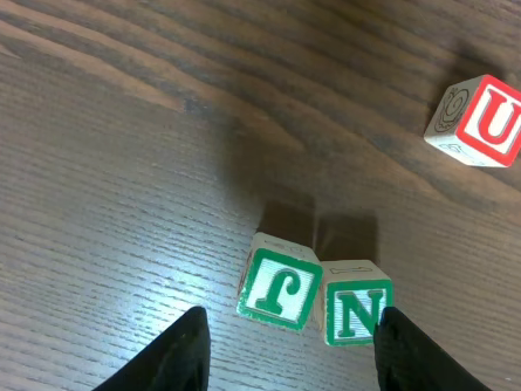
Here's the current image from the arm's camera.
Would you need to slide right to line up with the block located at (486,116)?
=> Yes
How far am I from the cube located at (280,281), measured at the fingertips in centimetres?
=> About 6.2 cm straight-line.
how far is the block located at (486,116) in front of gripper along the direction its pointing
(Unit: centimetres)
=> Around 8.8 cm forward.
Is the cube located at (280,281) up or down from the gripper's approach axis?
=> It's down in the gripper's frame.
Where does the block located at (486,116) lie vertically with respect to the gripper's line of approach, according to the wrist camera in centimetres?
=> 3.2 cm up.
